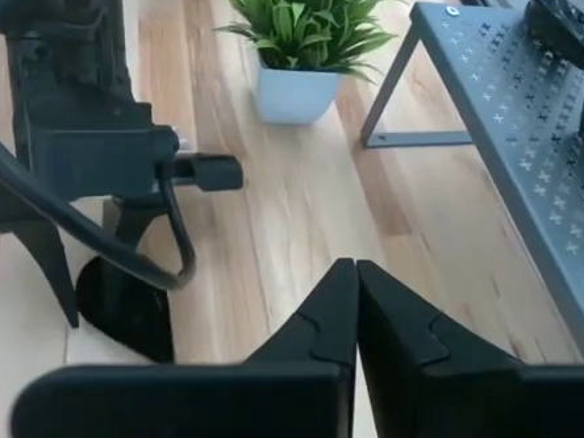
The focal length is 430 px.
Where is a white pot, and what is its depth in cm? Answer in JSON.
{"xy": [295, 94], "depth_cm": 34.6}
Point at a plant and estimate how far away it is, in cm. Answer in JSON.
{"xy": [304, 4], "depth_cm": 28.4}
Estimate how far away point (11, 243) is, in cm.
27.8
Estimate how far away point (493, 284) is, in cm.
33.9
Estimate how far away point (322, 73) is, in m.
0.325
